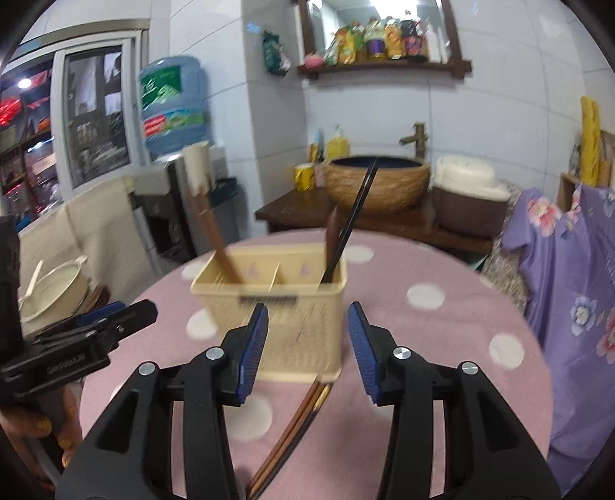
Judging from the image, how far is the surface at (x=378, y=365) from the surface at (x=305, y=297)?
122 millimetres
Of the surface at (x=378, y=365) and the surface at (x=496, y=303), which one is farther from the camera?
the surface at (x=496, y=303)
Depth ordering question: the surface at (x=305, y=297) in front of the surface at (x=253, y=360) relative to the camera? Reply YES or NO.
NO
Pick the nearer of the surface at (x=264, y=429) and the surface at (x=174, y=352).
the surface at (x=264, y=429)
What's the depth to the surface at (x=225, y=299)?
200 millimetres
